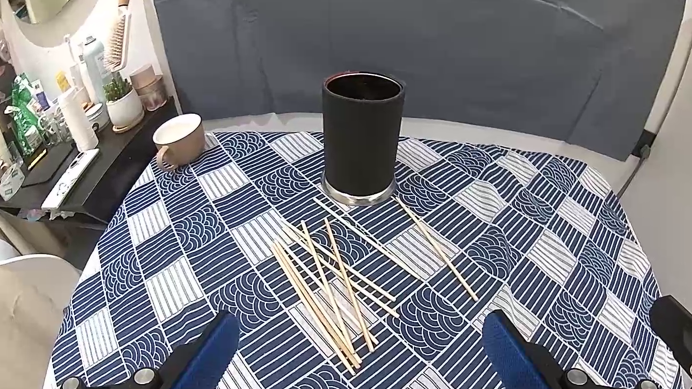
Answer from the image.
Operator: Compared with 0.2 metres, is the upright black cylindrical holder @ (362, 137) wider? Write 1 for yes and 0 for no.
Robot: 0
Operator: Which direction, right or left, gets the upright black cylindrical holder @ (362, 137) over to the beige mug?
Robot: left
